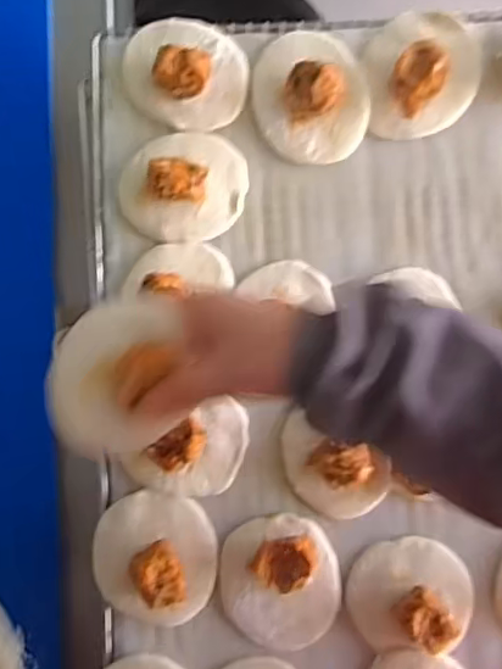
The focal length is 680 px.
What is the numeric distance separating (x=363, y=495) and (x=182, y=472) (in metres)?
0.14

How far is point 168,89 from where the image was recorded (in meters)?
0.53

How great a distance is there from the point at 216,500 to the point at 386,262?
229mm

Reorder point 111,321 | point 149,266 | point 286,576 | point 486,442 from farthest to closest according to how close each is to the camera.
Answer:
point 149,266 > point 286,576 > point 111,321 > point 486,442

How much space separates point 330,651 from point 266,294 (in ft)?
0.92

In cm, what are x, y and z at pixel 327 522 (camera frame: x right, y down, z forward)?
(5.9, 14.5, 52.2)

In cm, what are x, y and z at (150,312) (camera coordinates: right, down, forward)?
(-5.8, -1.2, 39.2)

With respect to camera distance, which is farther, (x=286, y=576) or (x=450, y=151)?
(x=450, y=151)

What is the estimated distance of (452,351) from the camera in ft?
1.10

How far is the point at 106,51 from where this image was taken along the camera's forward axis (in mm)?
558

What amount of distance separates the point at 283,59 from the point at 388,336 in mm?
311

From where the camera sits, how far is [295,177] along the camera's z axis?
546mm

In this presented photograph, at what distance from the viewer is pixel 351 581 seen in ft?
1.69

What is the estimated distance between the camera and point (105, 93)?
55.3 centimetres

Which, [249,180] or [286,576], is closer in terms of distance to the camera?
[286,576]

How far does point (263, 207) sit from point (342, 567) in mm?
286

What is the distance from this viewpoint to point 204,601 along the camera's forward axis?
51.1 centimetres

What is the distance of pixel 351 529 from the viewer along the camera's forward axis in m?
0.52

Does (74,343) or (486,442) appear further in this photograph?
(74,343)

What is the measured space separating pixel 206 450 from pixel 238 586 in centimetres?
10.6

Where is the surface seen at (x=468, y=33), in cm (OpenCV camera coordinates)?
(17.2, -23.9, 55.1)

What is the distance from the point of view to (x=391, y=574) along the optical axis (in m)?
0.51

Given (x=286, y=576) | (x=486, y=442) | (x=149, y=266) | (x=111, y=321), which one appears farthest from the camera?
(x=149, y=266)
